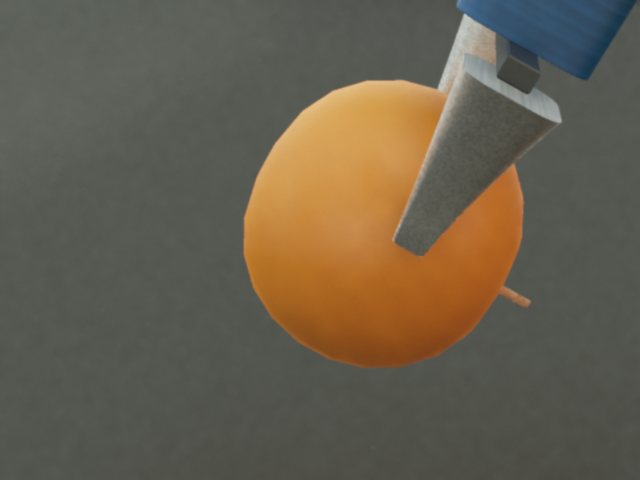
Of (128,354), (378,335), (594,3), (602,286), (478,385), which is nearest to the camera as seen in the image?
(594,3)

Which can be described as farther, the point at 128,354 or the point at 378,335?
the point at 128,354

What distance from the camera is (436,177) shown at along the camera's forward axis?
299mm

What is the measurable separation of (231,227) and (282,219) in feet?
1.188

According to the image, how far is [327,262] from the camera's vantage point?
1.059ft

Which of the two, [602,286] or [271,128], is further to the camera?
[271,128]

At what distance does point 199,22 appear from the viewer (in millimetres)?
1301

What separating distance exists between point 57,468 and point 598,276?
0.290 meters

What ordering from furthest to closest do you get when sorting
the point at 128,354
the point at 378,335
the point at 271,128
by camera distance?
the point at 271,128 > the point at 128,354 > the point at 378,335

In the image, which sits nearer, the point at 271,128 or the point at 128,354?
the point at 128,354

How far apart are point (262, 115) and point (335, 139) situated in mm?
603

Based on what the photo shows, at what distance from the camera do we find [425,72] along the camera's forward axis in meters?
1.056

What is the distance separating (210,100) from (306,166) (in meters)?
0.656

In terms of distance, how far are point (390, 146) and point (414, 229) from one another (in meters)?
0.026

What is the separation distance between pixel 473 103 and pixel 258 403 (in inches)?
9.49

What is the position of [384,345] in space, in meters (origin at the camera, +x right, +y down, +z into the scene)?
(0.017, 0.028, 0.334)

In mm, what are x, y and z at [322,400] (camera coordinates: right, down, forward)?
(1, 63, 493)

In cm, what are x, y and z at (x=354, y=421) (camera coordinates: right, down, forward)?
(1.3, 6.9, 47.6)

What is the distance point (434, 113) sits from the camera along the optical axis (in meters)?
0.333

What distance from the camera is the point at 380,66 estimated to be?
108.2 centimetres

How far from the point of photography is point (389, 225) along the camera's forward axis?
1.045 ft

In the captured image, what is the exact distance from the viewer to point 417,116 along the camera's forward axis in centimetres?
33.1

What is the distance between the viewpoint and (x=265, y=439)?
0.464 metres
